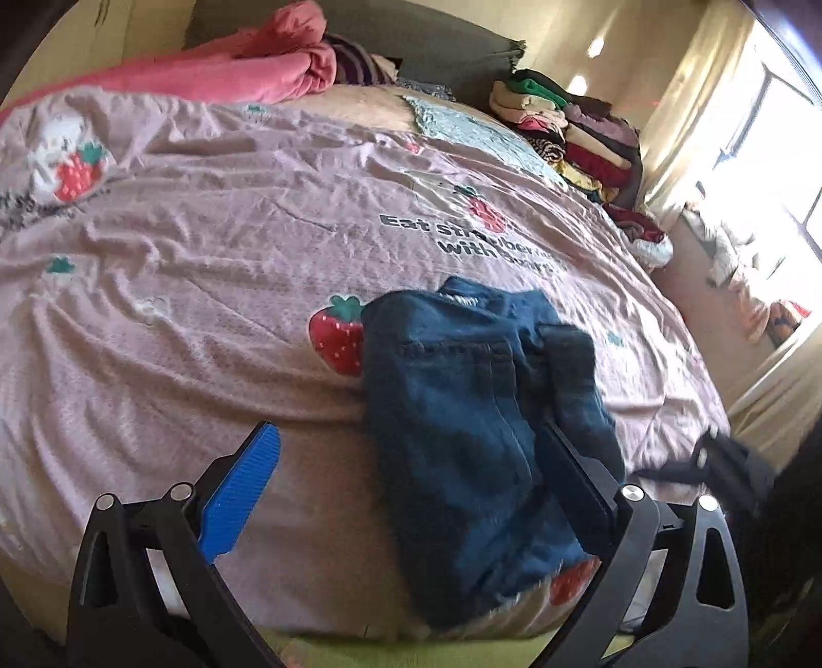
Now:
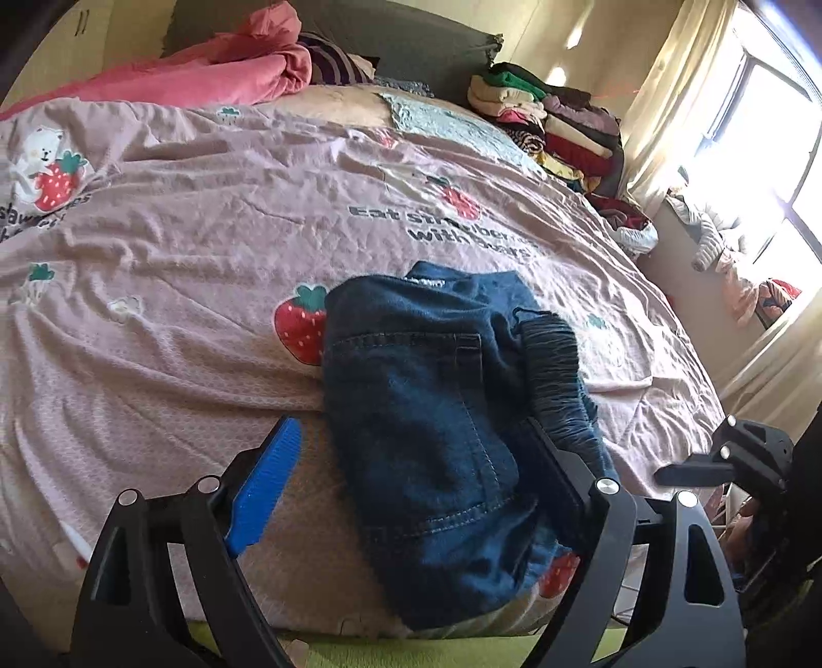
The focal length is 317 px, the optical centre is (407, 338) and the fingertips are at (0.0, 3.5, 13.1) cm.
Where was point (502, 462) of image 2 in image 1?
[529, 471]
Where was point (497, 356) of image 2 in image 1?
[526, 371]
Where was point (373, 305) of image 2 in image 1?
[412, 319]
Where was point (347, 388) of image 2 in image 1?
[387, 400]
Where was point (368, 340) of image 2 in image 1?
[409, 352]
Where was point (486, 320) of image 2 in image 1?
[515, 334]
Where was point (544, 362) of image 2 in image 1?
[568, 377]
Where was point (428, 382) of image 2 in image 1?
[463, 393]
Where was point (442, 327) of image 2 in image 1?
[476, 338]
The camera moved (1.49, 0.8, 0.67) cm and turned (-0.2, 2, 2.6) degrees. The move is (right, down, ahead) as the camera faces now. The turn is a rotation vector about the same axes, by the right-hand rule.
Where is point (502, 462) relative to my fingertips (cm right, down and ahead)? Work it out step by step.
Same point in image 1: (529, 471)
Lens distortion: too large to triangulate
Depth by eye ≈ 13.8 cm
Right of the camera ≈ 4.5 cm
Down from the camera ≈ 5.9 cm
From the fingertips = (right, down, depth) - fingertips = (4.5, 5.9, 13.8) - (0.0, 3.5, 13.1) = (4.5, 2.4, 0.7) cm
Would closing now pinch that exact spot? no
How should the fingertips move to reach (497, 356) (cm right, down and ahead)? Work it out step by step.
Same point in image 1: (526, 371)
Lens distortion: too large to triangulate
Depth by eye ≈ 16.3 cm
Right of the camera = (x - centre x) * depth / focal length = (497 - 407) * 16.3 / 317 = 4.6 cm
Down from the camera = (y - centre y) * depth / focal length = (356 - 338) * 16.3 / 317 = 0.9 cm
From the fingertips = (right, down, depth) - fingertips = (4.6, 0.9, 16.3) - (0.0, 3.5, 13.1) = (4.6, -2.6, 3.2) cm
Would closing now pinch that exact spot? no
